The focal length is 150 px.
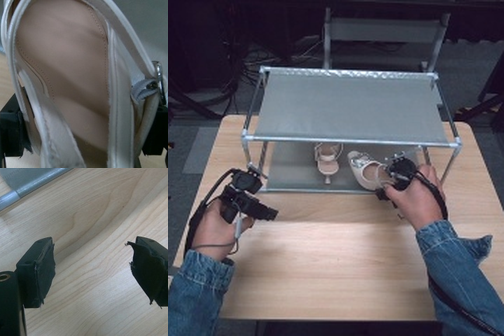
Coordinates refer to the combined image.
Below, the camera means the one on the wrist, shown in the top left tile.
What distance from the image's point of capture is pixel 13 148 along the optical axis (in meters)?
0.07

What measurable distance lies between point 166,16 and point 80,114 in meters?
0.17

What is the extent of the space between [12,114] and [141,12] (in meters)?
0.20

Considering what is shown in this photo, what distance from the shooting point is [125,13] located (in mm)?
194

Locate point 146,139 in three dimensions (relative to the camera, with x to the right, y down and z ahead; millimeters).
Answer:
(29, 26, 77)

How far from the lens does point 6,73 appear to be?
6.06 inches

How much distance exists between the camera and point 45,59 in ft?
0.32

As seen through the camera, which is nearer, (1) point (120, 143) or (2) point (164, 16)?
(1) point (120, 143)

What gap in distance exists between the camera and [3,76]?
153 mm

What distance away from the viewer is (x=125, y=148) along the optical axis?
66 mm

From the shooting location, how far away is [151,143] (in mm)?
78

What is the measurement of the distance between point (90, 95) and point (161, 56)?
0.12 m

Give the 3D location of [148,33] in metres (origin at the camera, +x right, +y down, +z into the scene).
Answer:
(0.076, -0.060, 0.192)

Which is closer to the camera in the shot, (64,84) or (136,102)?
(136,102)

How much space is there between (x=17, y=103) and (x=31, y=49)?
3.6 cm

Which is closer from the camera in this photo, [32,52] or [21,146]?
[21,146]

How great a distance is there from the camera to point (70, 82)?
10.4 centimetres

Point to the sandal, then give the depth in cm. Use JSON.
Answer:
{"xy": [70, 70], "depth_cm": 10.4}
